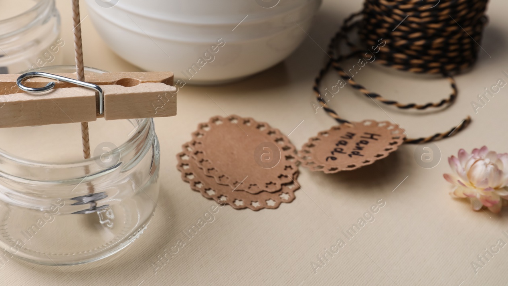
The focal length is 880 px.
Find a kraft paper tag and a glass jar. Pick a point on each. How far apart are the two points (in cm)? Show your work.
Kraft paper tag: at (230, 191), depth ≈ 33.0 cm
Glass jar: at (65, 188), depth ≈ 28.8 cm
Gap across the image ≈ 5.7 cm
Depth gap = 33.0 − 28.8 = 4.2 cm
Total distance = √(gap across the image² + depth gap²) = √(5.7² + 4.2²) = 7.1 cm
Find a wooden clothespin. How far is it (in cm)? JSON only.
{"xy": [58, 93], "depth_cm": 27.6}
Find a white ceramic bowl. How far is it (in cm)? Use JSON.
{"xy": [201, 8], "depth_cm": 34.3}
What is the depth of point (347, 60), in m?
0.404
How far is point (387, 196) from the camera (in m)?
0.332
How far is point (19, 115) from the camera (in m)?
0.274
